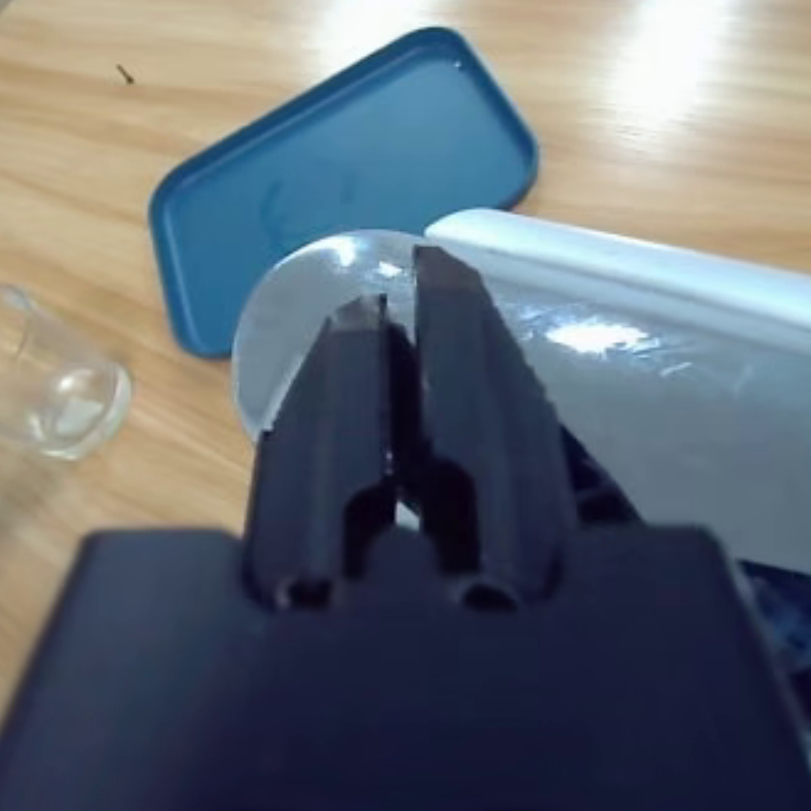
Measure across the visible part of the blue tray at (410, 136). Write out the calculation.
True size: about 24.0 cm
Opposite edges: (161, 275), (504, 96)
Size in pixels = sqrt((504 - 161)^2 + (275 - 96)^2) = 387 px
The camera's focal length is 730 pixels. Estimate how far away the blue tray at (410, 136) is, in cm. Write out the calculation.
Distance = focal length * true size / size in pixels = 730 * 24.0 / 387 = 45.3 cm
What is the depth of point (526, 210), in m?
0.40
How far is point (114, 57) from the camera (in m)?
0.62
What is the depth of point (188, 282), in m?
0.46
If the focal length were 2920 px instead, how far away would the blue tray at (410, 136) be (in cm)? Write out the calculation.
Distance = focal length * true size / size in pixels = 2920 * 24.0 / 387 = 181.1 cm
